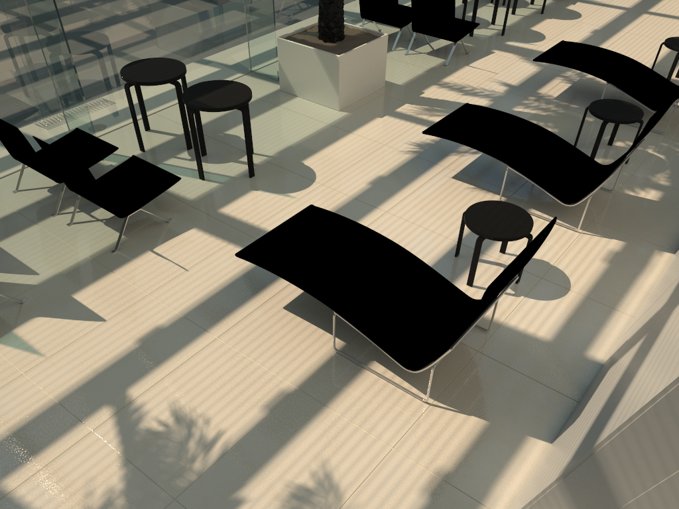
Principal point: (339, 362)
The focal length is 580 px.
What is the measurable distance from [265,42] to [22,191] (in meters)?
3.76

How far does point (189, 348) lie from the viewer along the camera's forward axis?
438 centimetres

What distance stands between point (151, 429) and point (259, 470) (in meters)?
0.81

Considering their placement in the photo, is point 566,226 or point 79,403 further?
point 566,226

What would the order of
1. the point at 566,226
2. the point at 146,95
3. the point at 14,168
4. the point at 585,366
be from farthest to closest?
the point at 146,95 → the point at 14,168 → the point at 566,226 → the point at 585,366

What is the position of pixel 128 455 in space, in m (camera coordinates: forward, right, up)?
(3.71, -1.36, -0.60)

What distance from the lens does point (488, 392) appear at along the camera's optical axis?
411 cm

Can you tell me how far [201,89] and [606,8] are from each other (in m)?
8.32

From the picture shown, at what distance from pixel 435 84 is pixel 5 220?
5612 mm

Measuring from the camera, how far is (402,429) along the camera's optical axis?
388 centimetres

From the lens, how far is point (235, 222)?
554 cm

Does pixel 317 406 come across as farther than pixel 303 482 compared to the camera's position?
Yes

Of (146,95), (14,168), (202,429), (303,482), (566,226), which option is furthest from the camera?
(146,95)

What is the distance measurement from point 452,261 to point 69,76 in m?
4.21

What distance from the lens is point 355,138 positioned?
675 centimetres

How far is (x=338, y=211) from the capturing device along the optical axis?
18.7 feet

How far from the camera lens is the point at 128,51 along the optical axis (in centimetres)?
650

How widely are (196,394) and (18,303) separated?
1873 mm

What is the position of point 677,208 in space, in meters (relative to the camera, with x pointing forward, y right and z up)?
(5.79, 3.38, 1.54)

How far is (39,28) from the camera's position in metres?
5.60

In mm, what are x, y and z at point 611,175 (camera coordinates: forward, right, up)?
(4995, 2346, 1614)

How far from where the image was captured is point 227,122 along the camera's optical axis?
6.98 meters

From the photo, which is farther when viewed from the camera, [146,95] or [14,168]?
[146,95]
